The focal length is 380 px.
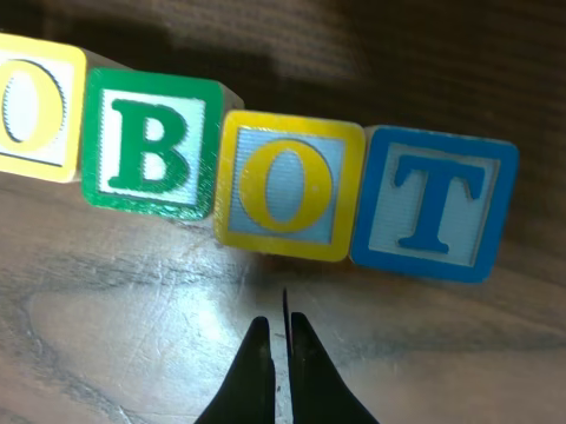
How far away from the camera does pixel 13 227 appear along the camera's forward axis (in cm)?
11.8

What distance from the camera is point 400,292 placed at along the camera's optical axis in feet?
0.378

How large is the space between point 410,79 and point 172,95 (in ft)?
0.210

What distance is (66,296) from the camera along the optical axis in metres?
0.121

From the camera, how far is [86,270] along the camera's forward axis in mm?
119

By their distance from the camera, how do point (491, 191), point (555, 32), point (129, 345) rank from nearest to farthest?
point (491, 191) → point (555, 32) → point (129, 345)

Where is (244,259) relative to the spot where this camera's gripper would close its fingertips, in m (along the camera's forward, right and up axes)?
(0.021, -0.008, 0.020)

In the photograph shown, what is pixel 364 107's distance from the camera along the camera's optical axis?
106 mm

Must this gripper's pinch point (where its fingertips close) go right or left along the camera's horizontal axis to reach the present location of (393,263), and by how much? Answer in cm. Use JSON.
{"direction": "right", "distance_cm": 2.7}

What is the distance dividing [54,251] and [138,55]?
66mm

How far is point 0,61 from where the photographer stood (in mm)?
80

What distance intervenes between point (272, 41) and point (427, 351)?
4.01 inches

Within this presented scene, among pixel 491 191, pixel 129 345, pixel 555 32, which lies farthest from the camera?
pixel 129 345

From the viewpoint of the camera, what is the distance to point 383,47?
0.103 metres

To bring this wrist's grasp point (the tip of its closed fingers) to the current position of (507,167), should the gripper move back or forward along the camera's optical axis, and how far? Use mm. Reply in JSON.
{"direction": "back", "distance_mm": 17}

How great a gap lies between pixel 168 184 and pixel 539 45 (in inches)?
3.99

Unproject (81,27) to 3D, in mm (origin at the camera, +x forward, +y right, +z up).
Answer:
(106, -57, 53)

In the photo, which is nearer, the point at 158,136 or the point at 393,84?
the point at 158,136

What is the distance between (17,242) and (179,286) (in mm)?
55

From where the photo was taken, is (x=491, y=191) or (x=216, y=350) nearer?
(x=491, y=191)

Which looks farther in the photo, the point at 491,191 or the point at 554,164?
the point at 554,164

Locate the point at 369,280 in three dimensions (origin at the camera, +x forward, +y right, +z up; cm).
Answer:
(11.5, 2.6, -2.1)

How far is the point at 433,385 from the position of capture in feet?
0.393

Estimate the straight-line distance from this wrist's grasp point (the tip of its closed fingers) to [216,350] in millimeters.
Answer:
34

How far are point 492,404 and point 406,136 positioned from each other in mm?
95

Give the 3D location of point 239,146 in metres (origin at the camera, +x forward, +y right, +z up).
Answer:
(0.080, -0.009, 0.014)

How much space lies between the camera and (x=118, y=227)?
116 millimetres
